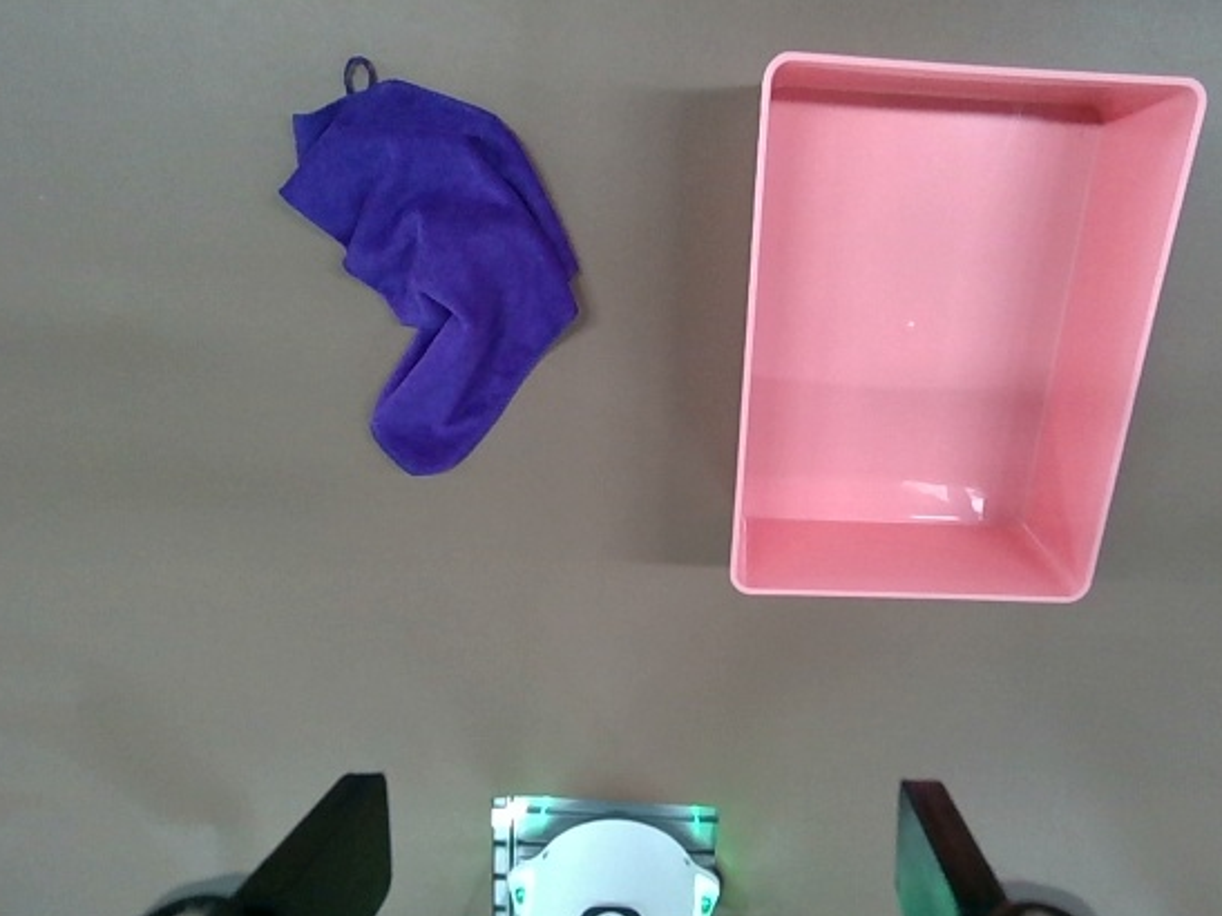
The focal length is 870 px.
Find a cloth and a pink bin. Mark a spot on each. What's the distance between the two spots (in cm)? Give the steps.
Cloth: at (414, 177), depth ~ 54.3 cm
Pink bin: at (963, 226), depth ~ 57.4 cm
Gap in the image plane ~ 35.6 cm
Depth gap = 57.4 - 54.3 = 3.1 cm
Distance = sqrt(gap in the image plane**2 + depth gap**2) = sqrt(35.6**2 + 3.1**2) = 35.7 cm
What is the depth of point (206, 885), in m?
0.773
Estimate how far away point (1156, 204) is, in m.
0.494
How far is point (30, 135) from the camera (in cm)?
54.0
